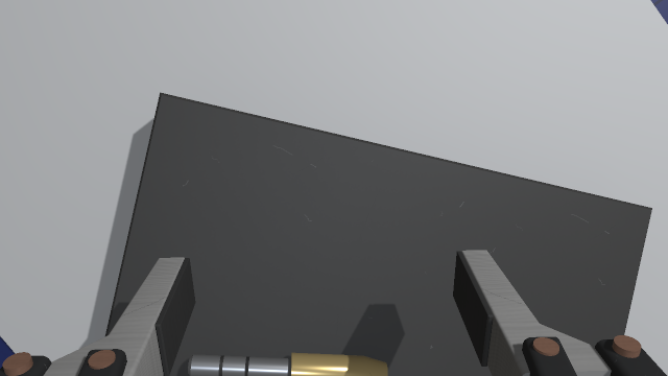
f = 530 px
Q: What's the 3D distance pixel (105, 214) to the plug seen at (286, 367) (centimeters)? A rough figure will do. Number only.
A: 8
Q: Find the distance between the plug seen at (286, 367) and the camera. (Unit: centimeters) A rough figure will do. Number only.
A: 16
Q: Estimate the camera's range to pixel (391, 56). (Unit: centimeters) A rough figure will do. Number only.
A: 19
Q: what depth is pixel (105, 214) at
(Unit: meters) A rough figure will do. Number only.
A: 0.18
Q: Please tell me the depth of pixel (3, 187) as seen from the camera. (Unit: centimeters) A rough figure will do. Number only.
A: 18
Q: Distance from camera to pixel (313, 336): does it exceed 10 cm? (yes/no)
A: Yes.
